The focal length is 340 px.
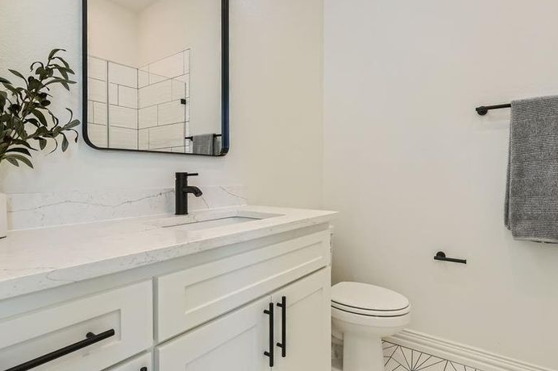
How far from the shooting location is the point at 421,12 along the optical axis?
1.91 m

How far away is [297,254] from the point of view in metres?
1.19

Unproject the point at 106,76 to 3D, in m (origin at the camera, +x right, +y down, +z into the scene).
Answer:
(-0.60, -0.38, 1.25)

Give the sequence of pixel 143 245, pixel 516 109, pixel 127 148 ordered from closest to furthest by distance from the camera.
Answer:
pixel 143 245, pixel 127 148, pixel 516 109

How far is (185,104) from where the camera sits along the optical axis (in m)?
1.51

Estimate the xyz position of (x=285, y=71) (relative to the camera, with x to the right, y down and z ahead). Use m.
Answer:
(0.04, -0.68, 2.03)

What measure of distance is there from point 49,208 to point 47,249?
390 millimetres

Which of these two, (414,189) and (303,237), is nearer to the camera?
(303,237)

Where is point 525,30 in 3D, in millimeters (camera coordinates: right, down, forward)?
(1215, -764, 1588)

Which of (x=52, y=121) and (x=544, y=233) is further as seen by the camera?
(x=544, y=233)

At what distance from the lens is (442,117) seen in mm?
1842

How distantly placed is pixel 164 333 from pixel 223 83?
1196mm

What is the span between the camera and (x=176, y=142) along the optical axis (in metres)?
1.48

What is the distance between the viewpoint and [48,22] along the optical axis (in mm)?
1115

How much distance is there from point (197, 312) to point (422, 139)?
159 cm

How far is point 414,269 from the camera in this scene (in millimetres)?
1959

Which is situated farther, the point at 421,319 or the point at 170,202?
the point at 421,319

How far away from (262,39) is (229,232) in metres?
1.31

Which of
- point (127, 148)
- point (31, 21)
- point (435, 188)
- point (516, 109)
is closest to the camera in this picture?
point (31, 21)

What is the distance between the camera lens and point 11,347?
1.90 feet

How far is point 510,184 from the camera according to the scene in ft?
5.10

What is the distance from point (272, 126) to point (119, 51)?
85cm

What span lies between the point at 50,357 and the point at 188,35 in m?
1.31
